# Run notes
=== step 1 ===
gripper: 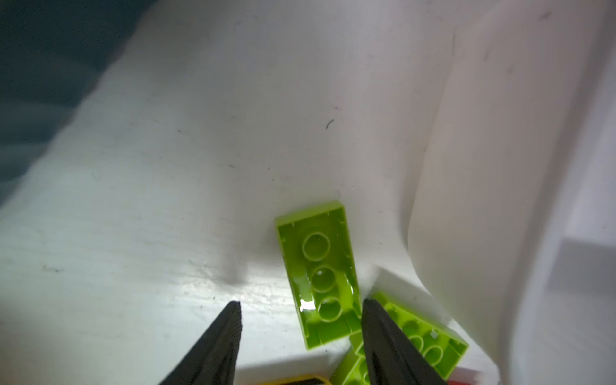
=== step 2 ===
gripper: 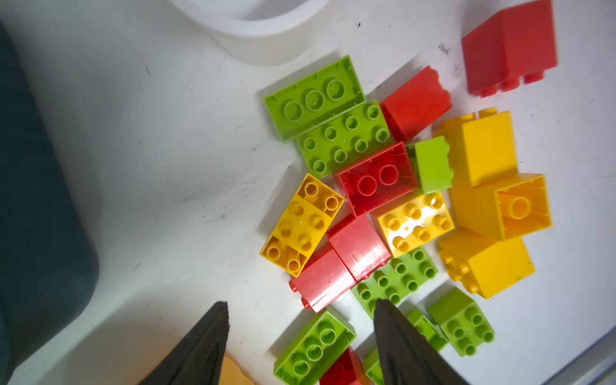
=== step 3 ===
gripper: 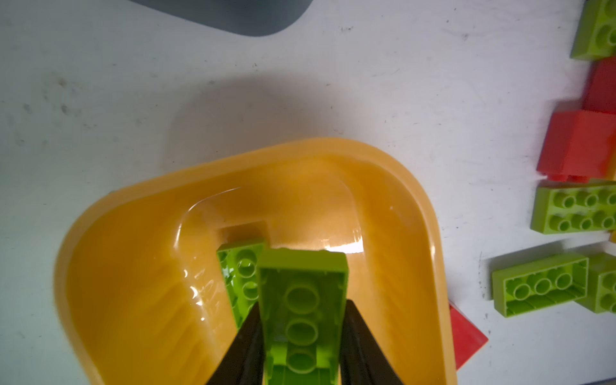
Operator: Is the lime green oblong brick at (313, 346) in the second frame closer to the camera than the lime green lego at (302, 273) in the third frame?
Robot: nope
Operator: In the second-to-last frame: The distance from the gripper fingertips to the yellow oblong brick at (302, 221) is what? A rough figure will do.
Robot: around 6 centimeters
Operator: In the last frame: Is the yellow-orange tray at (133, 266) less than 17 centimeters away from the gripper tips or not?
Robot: yep
